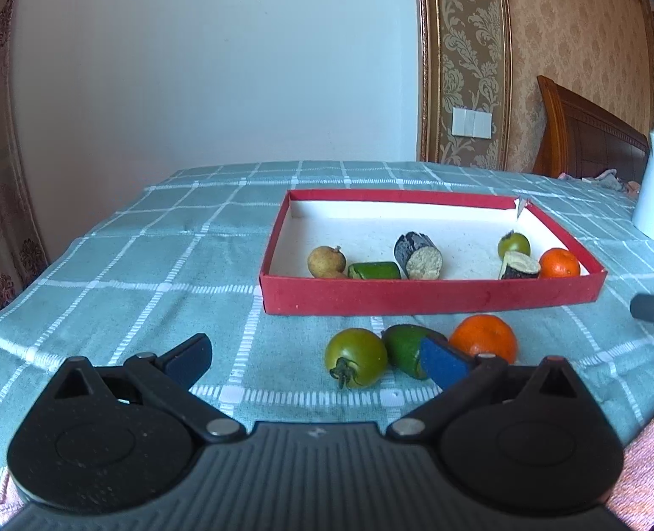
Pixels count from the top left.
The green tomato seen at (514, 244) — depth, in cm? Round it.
27 centimetres, roughly.
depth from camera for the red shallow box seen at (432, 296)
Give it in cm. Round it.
Estimated at 21 centimetres.
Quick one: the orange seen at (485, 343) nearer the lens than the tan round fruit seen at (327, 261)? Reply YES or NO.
YES
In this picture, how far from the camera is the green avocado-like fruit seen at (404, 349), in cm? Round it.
Estimated at 17 centimetres.
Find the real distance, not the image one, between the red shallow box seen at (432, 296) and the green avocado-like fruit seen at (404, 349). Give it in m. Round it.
roughly 0.06 metres
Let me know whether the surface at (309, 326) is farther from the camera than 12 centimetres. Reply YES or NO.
YES
